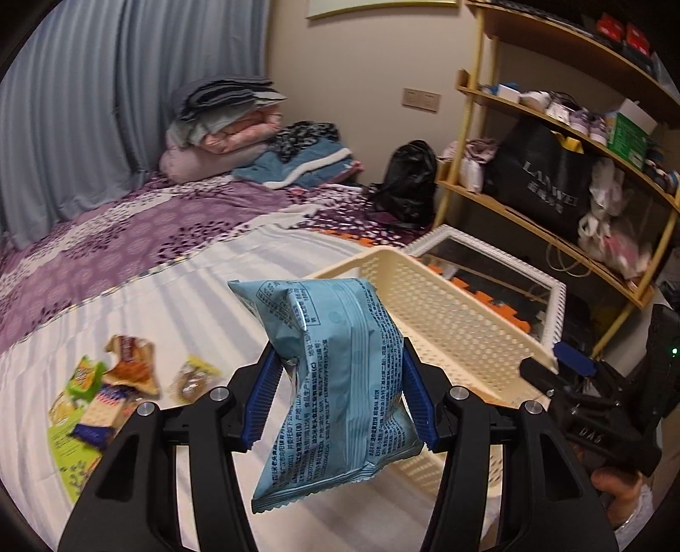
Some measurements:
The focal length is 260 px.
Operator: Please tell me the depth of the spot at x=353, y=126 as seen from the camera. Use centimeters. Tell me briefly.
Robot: 116.5 centimeters.
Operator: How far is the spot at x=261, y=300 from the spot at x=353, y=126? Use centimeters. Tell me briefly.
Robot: Roughly 132.1 centimeters in a straight line.
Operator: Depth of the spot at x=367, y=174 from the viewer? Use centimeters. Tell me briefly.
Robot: 125.0 centimeters, roughly.
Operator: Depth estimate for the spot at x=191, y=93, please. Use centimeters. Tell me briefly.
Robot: It's about 83.0 centimeters away.
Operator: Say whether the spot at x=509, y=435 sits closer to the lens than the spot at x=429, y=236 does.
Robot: Yes.
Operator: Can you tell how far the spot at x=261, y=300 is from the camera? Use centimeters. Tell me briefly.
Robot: I'd say 10.5 centimeters.
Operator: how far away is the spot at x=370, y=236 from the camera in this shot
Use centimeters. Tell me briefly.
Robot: 82.7 centimeters.
